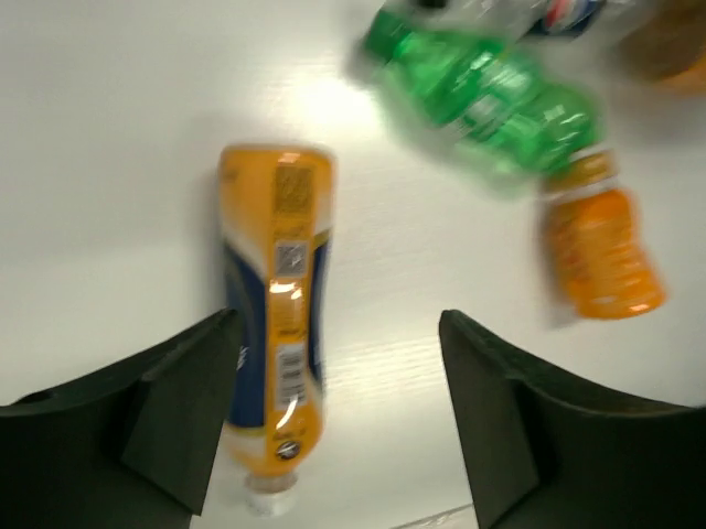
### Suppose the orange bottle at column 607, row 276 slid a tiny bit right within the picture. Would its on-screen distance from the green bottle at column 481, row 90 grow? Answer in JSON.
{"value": "yes"}

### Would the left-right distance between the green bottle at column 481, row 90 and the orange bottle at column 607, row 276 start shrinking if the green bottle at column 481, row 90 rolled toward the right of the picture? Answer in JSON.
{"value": "yes"}

